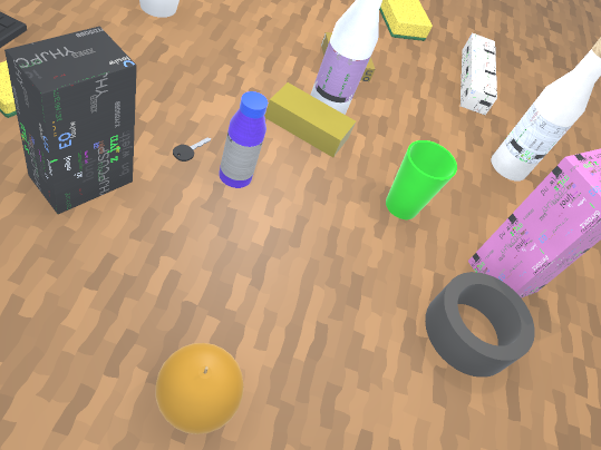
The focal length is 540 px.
The depth of the surface at 383,106 exceeds that of the key at pixel 187,150 by 17 centimeters.
The z-distance from the camera to the surface at 429,144 is 69 centimeters.
The range from the camera to the surface at 502,271 is 67 centimeters.
